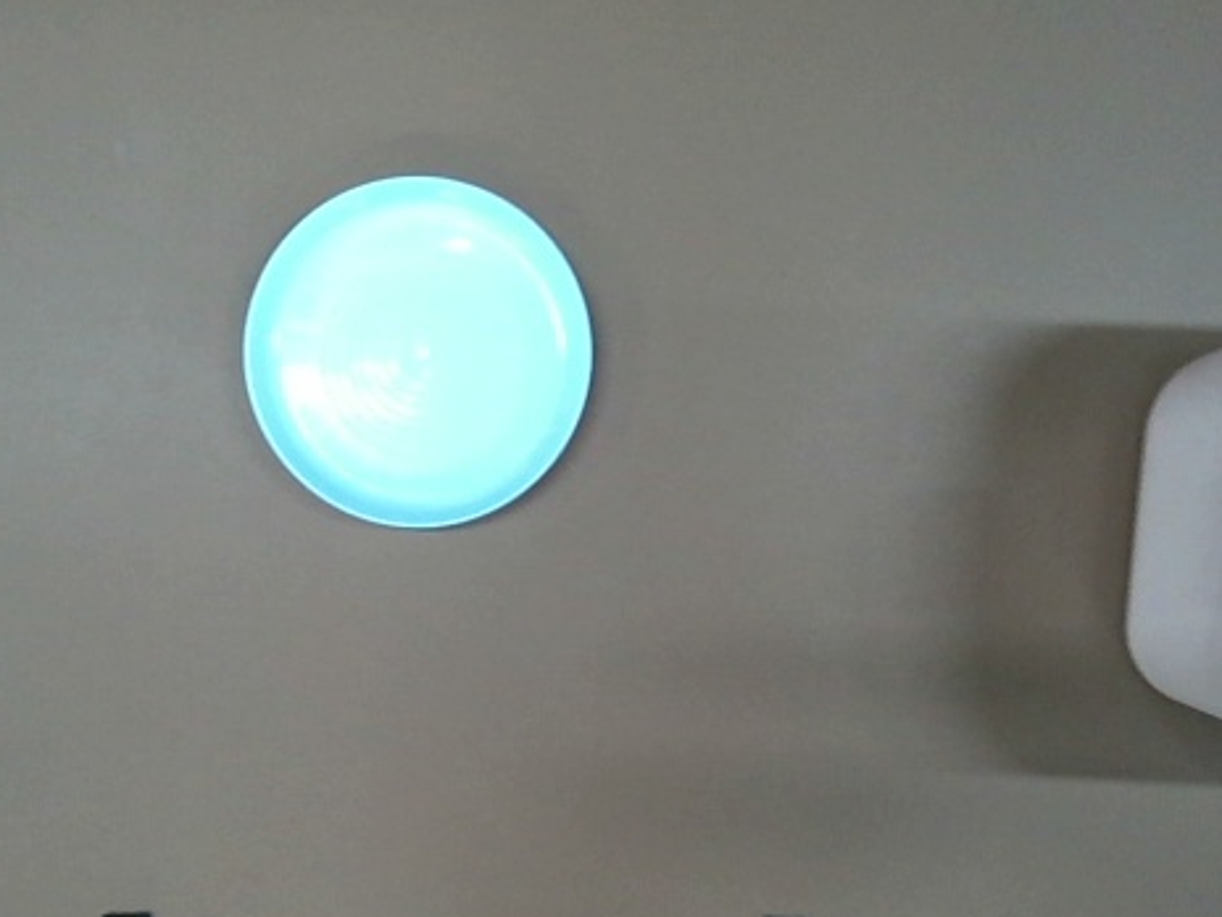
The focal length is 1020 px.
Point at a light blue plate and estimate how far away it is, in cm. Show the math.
Pixel: (417, 328)
Edge pixels: (418, 177), (418, 525)
Size in pixels = 525 - 177 = 348 px
Physical size ≈ 18.5 cm
Depth = focal length * physical size / size in pixels = 1020 * 18.5 / 348 = 54.2 cm
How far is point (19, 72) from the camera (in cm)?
54.8
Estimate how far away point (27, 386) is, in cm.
56.3
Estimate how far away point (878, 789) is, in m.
0.587
